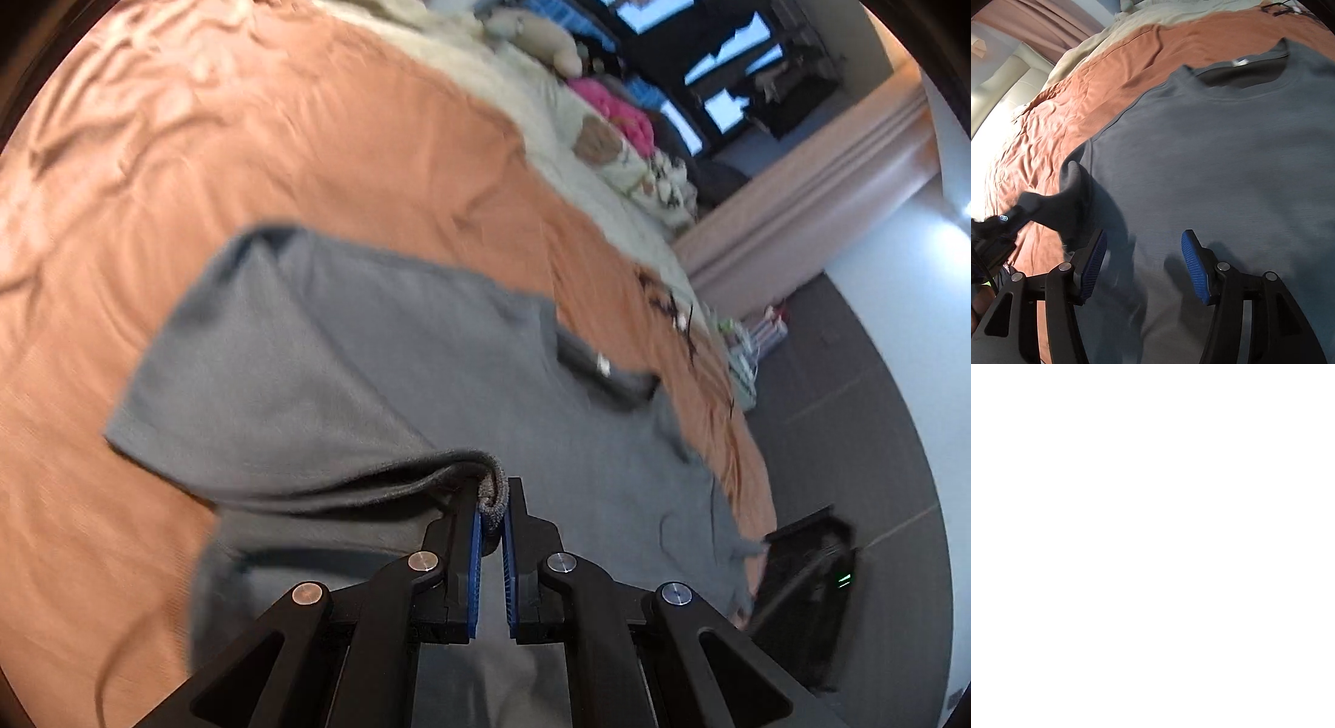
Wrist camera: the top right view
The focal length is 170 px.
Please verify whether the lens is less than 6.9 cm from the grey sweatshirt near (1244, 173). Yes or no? No
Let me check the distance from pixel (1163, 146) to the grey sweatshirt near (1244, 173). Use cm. Approx. 10.0 cm
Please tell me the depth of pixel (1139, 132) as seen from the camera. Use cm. Approx. 24.5 cm
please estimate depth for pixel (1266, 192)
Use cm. Approx. 12.7 cm
